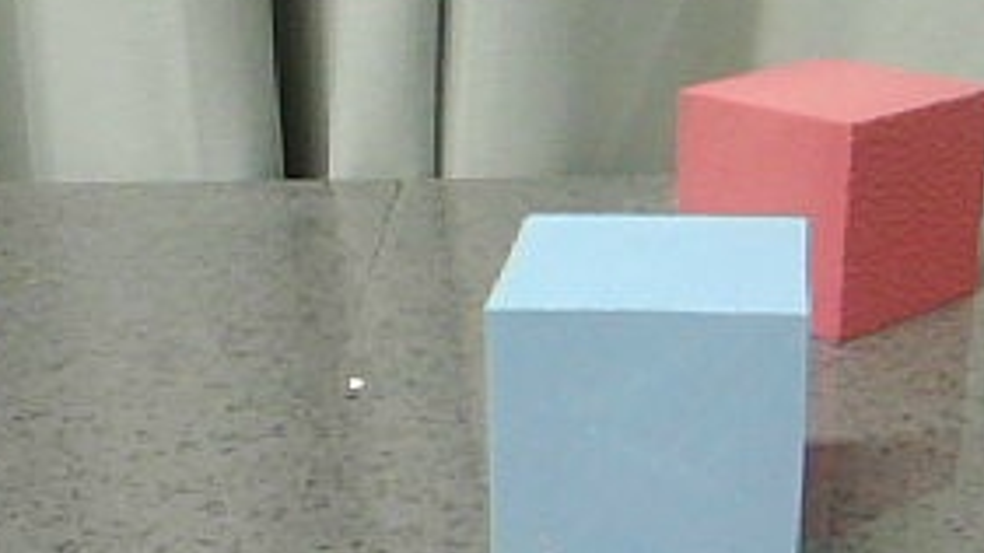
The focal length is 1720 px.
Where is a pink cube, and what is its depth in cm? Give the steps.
Location: (856, 148)
Edge pixels: (677, 193), (981, 204)
Size in the image = √((981 - 677)² + (204 - 193)²) = 304 px
Actual size ≈ 8.4 cm
Depth = focal length · actual size / size in the image = 1720 · 8.4 / 304 = 47.5 cm
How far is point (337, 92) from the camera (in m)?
0.624
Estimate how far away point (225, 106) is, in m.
0.623
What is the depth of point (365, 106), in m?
0.622
